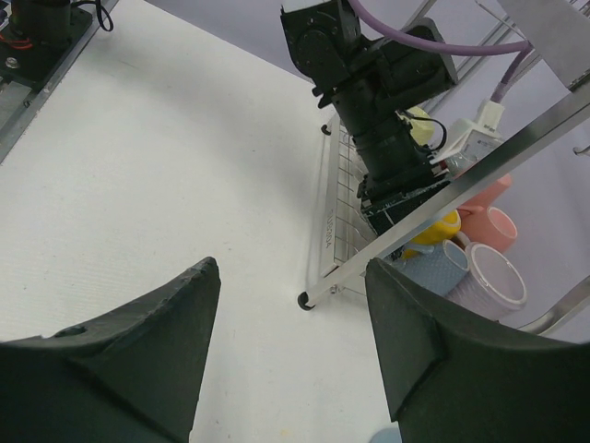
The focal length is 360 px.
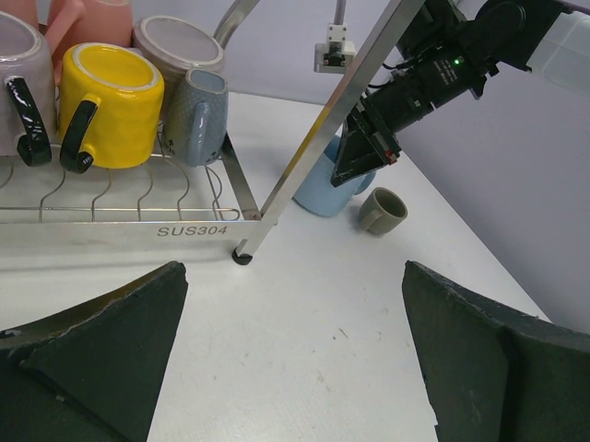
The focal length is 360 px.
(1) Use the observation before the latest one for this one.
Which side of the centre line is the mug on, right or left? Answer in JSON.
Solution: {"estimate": "right"}
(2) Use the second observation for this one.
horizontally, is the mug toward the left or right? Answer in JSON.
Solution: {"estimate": "left"}
